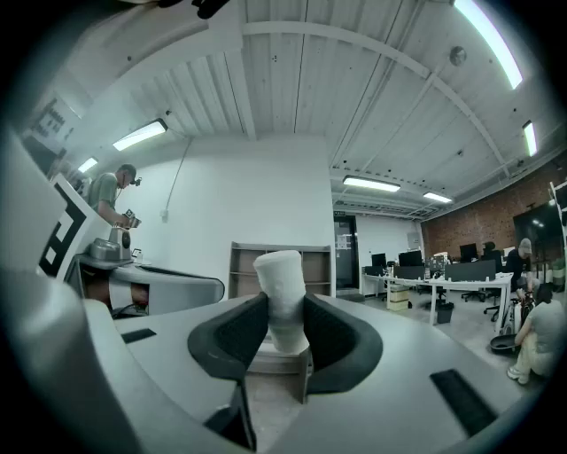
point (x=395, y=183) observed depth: 2.00 meters
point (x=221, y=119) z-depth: 1.42 meters
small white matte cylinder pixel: (x=282, y=293)
